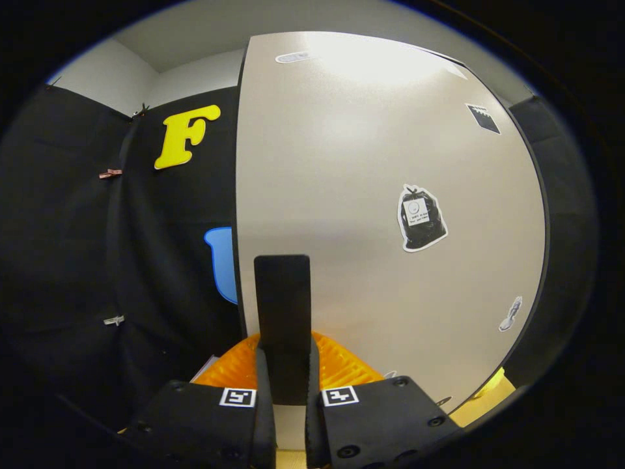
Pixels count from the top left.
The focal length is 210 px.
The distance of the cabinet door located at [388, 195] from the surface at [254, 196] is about 94 mm.
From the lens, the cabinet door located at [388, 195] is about 139 mm away.
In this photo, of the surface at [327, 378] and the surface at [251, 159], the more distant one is the surface at [251, 159].
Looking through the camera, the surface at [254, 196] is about 137 mm away.
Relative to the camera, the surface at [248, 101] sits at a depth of 140 mm.
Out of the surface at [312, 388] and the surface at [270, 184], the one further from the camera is the surface at [270, 184].
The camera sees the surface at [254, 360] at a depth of 92 mm.
